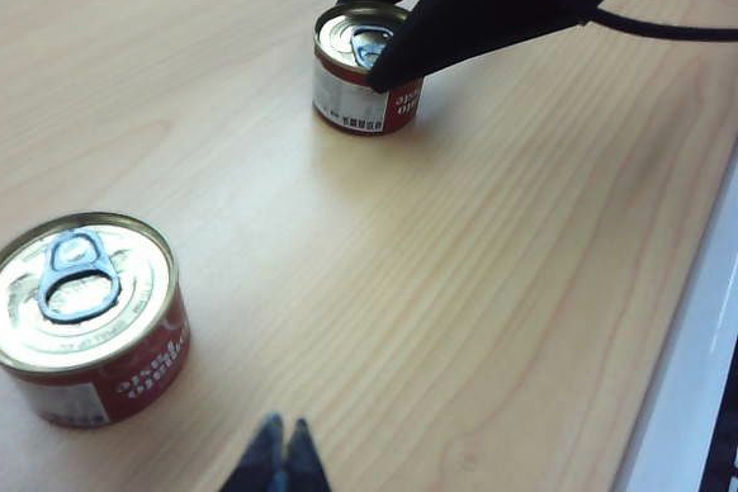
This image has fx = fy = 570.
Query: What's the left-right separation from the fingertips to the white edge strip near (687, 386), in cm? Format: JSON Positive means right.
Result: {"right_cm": 12}
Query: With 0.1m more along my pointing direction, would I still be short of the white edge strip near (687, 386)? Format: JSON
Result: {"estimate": false}
